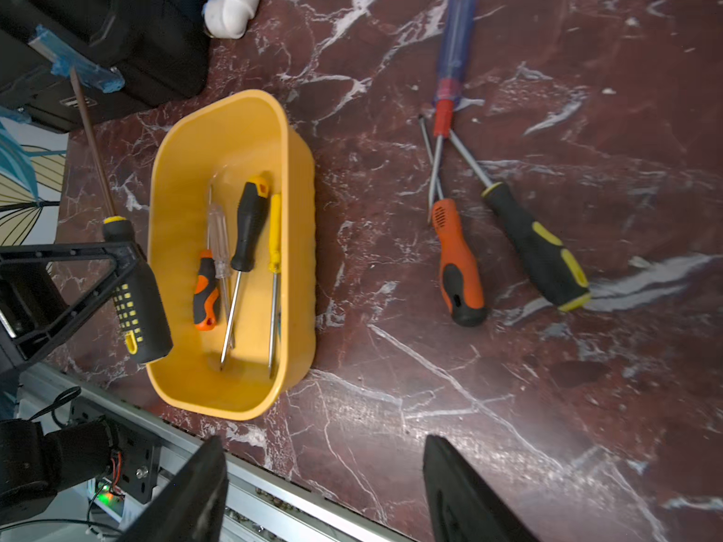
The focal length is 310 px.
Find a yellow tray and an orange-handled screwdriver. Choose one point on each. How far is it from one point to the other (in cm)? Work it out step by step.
Yellow tray: at (235, 140), depth: about 31.5 cm
Orange-handled screwdriver: at (458, 272), depth: about 20.6 cm
Difference in the image plane: about 21.6 cm
Depth difference = 31.5 - 20.6 = 10.9 cm
Distance = sqrt(difference in the image plane^2 + depth difference^2) = sqrt(21.6^2 + 10.9^2) = 24.2 cm
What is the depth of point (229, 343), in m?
0.322
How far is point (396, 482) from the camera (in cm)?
23.9
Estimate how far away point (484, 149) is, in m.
0.228
